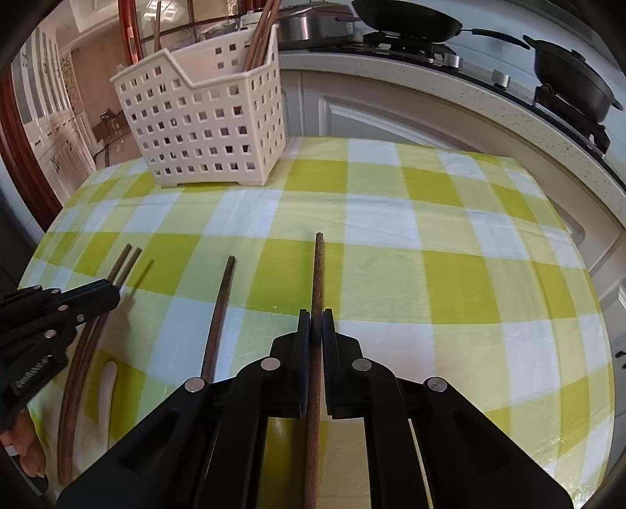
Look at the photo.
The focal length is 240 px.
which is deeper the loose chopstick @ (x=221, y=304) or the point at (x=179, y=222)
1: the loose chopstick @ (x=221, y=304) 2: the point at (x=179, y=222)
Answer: 2
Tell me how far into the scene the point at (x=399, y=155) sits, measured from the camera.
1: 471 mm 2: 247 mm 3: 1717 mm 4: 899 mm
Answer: 2
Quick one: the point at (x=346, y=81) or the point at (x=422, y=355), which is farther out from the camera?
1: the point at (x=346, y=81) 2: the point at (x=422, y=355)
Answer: 1
